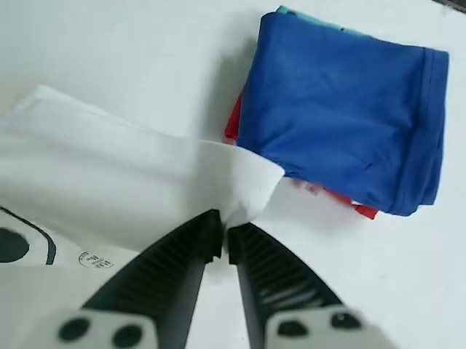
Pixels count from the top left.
Operator: Which one is farther, camera-wise: the white shirt at pixel (117, 189) or the blue shirt at pixel (342, 109)?
Robot: The blue shirt
Operator: Could you tell me the width of the blue shirt at pixel (342, 109)?
Robot: 16.5 centimetres
Operator: Guess how far the red shirt at pixel (231, 125) is from the lens.
Robot: 28.8 centimetres
Operator: The blue shirt at pixel (342, 109) and the white shirt at pixel (117, 189): distance?
Robot: 18.5 centimetres
